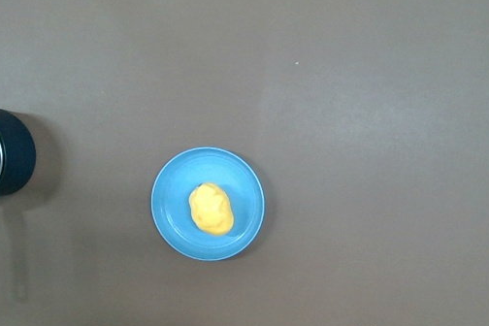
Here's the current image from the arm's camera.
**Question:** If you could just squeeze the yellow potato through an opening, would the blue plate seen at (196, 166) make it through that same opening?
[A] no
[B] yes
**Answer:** A

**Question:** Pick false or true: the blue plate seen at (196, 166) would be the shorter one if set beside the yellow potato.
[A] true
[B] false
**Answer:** B

